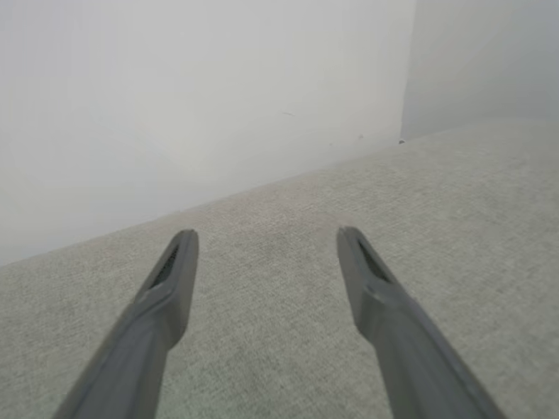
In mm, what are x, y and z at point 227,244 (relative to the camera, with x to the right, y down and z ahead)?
(-35, 23, 235)

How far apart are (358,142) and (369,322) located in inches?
22.51

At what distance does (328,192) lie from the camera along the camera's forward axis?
0.958 ft

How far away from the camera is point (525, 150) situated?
1.115 ft

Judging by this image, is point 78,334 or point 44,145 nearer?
point 78,334

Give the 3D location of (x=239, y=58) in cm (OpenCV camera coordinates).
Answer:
(-5.1, -19.3, 43.3)

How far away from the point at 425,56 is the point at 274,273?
0.593 m

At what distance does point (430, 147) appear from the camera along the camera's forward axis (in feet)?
1.194

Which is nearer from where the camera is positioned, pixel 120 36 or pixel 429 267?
pixel 429 267

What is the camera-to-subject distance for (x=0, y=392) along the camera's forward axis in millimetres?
150

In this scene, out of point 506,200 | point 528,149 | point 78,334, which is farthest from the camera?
point 528,149

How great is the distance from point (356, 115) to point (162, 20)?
0.352 m

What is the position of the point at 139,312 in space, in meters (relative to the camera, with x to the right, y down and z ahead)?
(-0.029, 0.021, 0.073)

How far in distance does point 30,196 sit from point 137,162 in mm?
116

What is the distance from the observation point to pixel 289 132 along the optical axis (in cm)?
52.9

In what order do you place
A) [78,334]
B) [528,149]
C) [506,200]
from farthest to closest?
1. [528,149]
2. [506,200]
3. [78,334]

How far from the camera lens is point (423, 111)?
0.686 metres

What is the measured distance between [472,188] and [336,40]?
13.36 inches

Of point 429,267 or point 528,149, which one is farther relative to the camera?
point 528,149

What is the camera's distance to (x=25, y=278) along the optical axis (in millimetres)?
223

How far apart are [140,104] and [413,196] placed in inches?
12.10

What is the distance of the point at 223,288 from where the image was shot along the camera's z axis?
7.74 inches

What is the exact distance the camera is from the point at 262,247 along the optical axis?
229 millimetres
